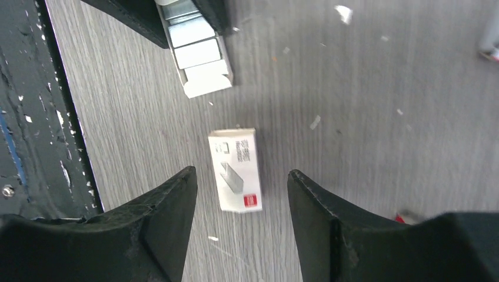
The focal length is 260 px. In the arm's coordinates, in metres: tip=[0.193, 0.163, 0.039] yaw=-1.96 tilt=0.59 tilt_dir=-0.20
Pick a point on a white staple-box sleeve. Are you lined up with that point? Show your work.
White staple-box sleeve: at (235, 170)
Spot straight below the gripper: (244, 165)
Gap right in the image ≈ -0.006 m
Gap up in the image ≈ -0.004 m
Image right, in the arm's axes = (cos(yaw), sin(yaw)) = (cos(-1.96), sin(-1.96)) = (-0.379, -0.925)
Image up, in the arm's axes = (-sin(yaw), cos(yaw)) = (0.925, -0.379)
Move = gap right × image right + gap up × image up = -0.006 × (-0.379, -0.925) + (-0.004) × (0.925, -0.379) = (-0.001, 0.007) m
Goal = tip + move = (0.193, 0.163) + (-0.001, 0.007) = (0.192, 0.170) m
Length of the move = √((-0.001)² + 0.007²) = 0.007 m
Lined up (within 0.02 m)? 0.007 < 0.02, so yes
